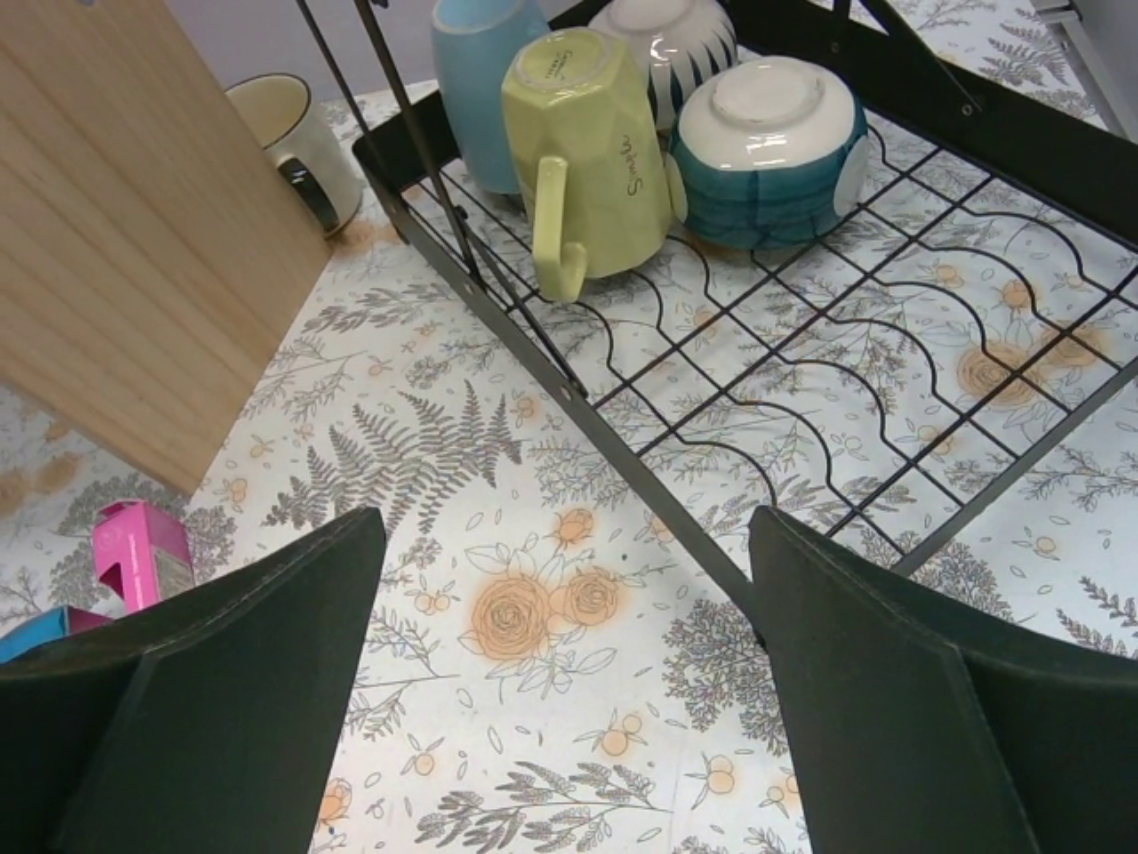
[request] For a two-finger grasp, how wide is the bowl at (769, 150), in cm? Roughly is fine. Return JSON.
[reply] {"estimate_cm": 11}
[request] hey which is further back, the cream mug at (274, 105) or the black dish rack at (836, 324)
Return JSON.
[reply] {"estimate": "cream mug"}
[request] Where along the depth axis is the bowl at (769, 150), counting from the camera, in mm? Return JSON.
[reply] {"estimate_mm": 358}
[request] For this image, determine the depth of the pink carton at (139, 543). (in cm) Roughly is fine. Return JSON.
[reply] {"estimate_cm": 37}
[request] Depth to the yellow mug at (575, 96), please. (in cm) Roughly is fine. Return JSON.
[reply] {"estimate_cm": 32}
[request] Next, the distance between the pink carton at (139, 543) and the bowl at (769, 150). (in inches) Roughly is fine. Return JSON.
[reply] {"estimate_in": 15}
